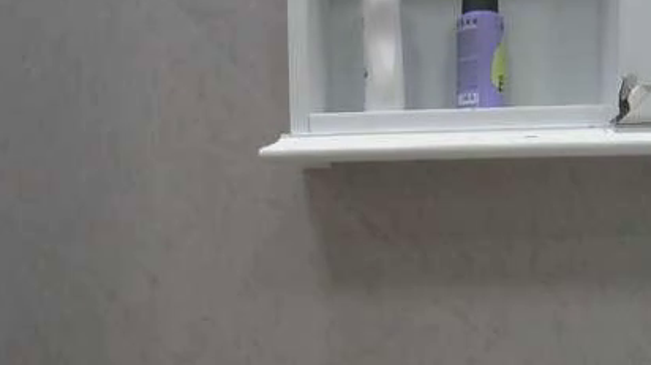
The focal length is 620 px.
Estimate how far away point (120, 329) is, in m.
0.70
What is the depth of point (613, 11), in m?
0.52
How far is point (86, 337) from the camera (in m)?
0.71
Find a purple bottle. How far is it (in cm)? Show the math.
Position in the image: (481, 71)
Opposite edges: (457, 44), (503, 44)
Span in pixels = 503 - 457 = 46 px
Actual span: about 4.2 cm
Distance from the camera = focal length * actual span / span in pixels = 620 * 4.2 / 46 = 56.6 cm
